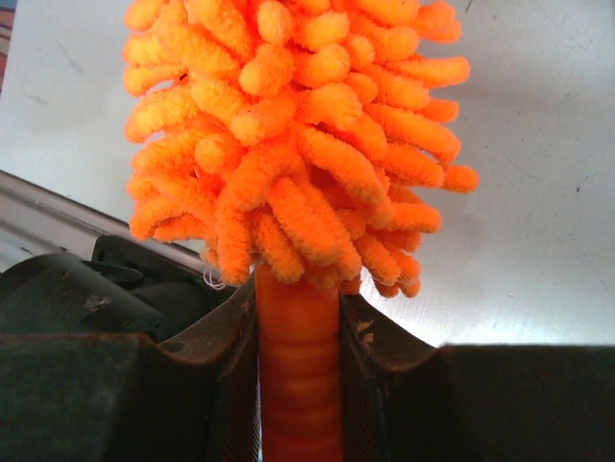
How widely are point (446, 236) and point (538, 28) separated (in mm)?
133

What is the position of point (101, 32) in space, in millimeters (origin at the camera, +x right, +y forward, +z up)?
(-170, 313, 168)

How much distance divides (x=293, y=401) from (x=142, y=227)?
5.8cm

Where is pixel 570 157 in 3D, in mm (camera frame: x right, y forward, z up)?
(155, 221, 46)

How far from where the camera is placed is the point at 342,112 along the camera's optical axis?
0.081m

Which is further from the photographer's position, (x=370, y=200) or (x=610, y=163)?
(x=610, y=163)

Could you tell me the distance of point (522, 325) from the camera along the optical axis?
9.19 inches

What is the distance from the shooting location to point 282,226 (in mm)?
84

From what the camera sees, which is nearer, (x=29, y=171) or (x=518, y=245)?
(x=518, y=245)

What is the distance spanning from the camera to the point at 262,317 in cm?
10.1

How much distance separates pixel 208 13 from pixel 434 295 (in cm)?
21.7

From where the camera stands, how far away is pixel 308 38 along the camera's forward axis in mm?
82

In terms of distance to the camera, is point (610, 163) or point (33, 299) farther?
point (610, 163)

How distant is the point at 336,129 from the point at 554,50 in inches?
8.27

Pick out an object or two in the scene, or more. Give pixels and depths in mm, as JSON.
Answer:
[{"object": "duster", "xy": [288, 144], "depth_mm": 86}]

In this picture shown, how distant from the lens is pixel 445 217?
0.797 ft

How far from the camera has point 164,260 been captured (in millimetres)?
298

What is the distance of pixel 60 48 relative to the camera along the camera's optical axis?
327 mm
